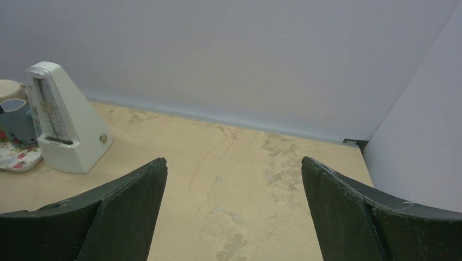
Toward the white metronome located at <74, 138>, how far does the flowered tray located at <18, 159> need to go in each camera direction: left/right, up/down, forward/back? 0.139 meters right; 0.042 meters up; 0.036 meters back
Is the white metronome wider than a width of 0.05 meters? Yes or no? yes
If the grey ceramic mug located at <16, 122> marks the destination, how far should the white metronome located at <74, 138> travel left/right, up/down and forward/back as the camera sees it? 0.131 meters left; 0.032 meters up; 0.024 meters forward
